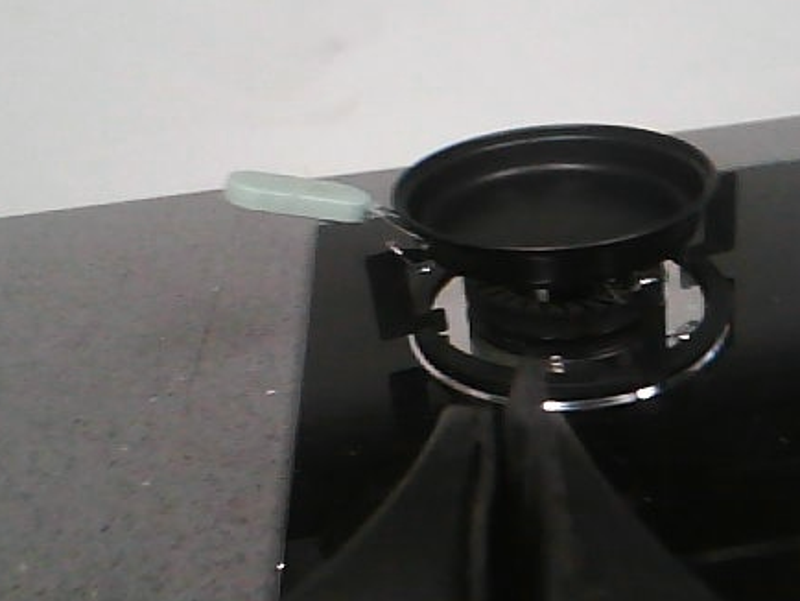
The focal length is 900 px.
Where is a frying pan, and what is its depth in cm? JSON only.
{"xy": [574, 205], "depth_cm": 50.4}
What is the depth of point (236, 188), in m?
0.397
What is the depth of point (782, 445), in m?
0.400
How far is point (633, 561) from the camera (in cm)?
7.9
